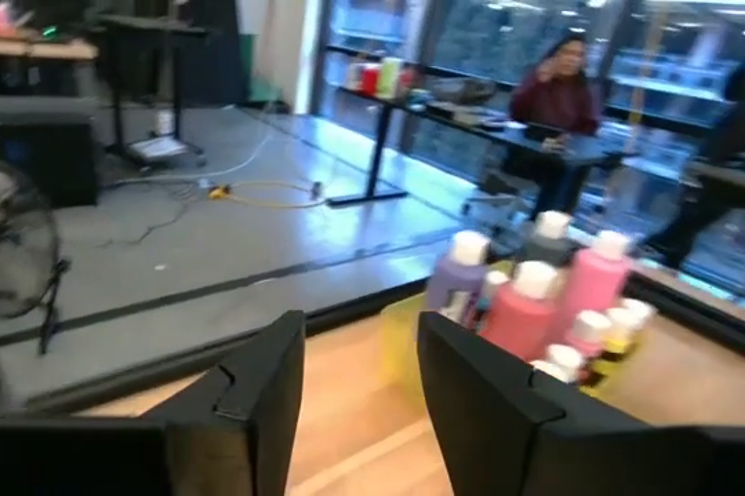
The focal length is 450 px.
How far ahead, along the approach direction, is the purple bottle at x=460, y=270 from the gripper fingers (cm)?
It's 27.1 cm.
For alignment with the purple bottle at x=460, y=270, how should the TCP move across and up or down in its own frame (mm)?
Aligning the claw with the purple bottle at x=460, y=270 in gripper coordinates takes 114 mm to the right and 95 mm down.
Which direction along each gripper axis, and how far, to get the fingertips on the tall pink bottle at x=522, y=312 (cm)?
Move 15.2 cm to the right, 11.1 cm down and 22.3 cm forward.
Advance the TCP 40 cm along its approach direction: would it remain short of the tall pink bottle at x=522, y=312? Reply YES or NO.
NO
